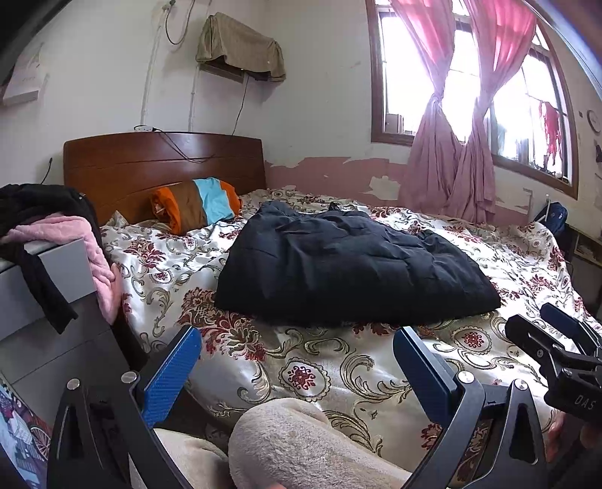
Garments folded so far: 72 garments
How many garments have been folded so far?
So far, 72 garments have been folded.

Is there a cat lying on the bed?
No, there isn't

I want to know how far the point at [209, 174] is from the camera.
128.0 centimetres

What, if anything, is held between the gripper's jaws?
Nothing

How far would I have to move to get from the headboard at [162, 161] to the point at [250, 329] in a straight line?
106.8 centimetres

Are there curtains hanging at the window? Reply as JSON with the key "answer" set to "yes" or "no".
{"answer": "yes"}

